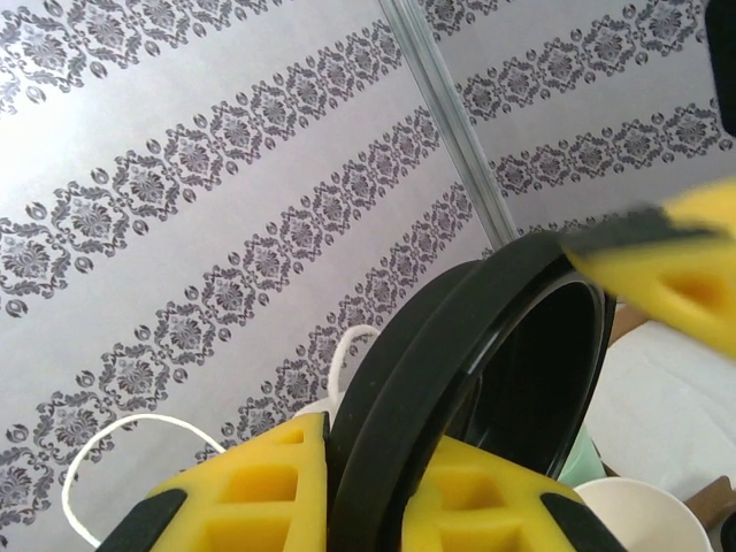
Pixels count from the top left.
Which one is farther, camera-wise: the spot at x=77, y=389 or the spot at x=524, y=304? The spot at x=77, y=389, I'd say.
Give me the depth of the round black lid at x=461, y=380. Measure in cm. The depth is 6 cm.
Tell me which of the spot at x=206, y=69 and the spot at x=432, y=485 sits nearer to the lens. The spot at x=432, y=485 is closer to the camera.
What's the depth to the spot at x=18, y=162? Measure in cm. It's roughly 37 cm from the lens.
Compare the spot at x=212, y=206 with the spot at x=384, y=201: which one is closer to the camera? The spot at x=212, y=206 is closest.
